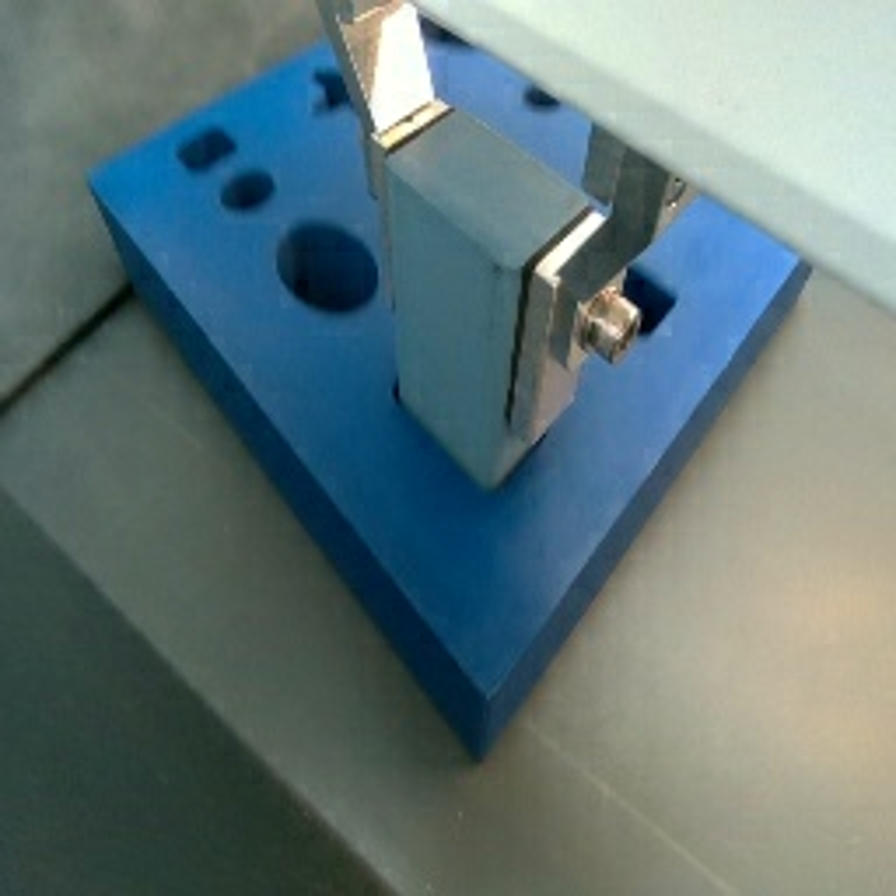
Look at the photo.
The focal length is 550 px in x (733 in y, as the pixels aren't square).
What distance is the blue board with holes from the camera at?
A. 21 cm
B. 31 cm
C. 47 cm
A.
